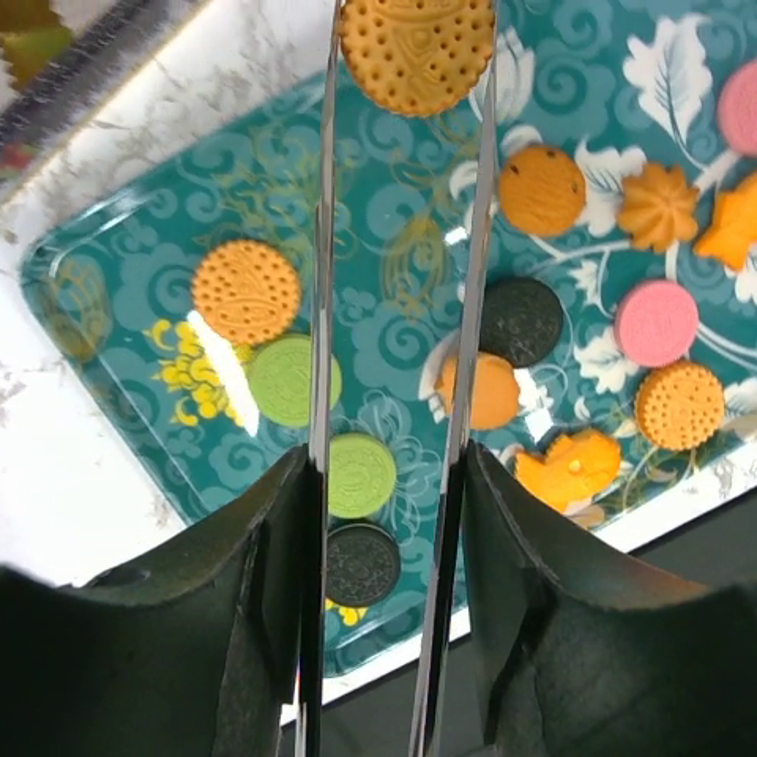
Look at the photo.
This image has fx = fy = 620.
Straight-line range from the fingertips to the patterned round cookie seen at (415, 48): 123 mm.
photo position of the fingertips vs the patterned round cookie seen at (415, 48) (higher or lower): Lower.
